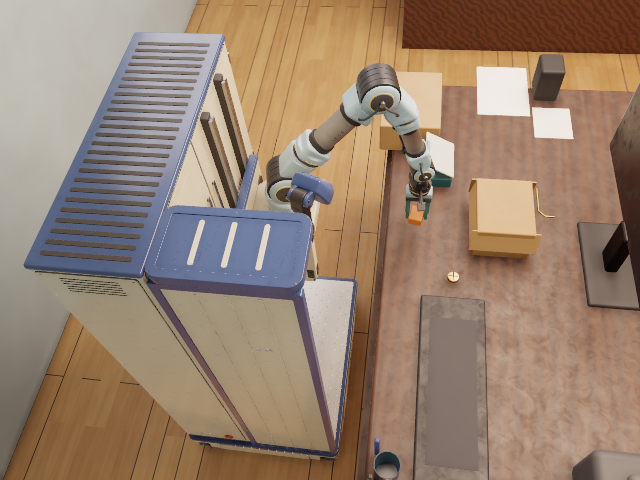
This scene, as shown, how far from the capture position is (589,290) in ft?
5.935

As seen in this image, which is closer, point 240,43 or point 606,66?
point 606,66

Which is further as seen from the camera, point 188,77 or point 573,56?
point 573,56

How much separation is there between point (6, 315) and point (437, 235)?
1739mm

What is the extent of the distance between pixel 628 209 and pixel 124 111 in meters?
1.433

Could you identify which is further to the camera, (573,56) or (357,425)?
(573,56)

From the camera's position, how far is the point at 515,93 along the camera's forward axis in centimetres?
232.7

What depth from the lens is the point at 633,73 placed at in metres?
3.411

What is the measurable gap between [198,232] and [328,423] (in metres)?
0.929

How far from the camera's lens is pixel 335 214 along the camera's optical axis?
300.8 cm

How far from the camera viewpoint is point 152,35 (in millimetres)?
1583

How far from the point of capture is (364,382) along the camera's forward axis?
2.501 m

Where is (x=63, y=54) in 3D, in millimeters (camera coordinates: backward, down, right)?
(-2602, -834, -1153)

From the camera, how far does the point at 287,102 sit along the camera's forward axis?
3.498 meters

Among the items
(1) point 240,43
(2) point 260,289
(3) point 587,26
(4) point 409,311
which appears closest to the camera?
(2) point 260,289

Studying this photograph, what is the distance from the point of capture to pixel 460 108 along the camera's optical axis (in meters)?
2.310

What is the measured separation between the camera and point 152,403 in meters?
2.521

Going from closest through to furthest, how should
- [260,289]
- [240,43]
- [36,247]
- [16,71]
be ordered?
1. [260,289]
2. [36,247]
3. [16,71]
4. [240,43]

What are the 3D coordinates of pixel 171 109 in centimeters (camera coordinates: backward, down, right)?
(-141.5, -31.9, -36.3)

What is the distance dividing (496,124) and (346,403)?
129.4 centimetres

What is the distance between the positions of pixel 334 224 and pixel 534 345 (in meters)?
1.414

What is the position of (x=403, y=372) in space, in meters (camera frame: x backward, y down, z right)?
(-1.727, 0.395, 0.249)

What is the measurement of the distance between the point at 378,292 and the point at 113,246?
0.981 m
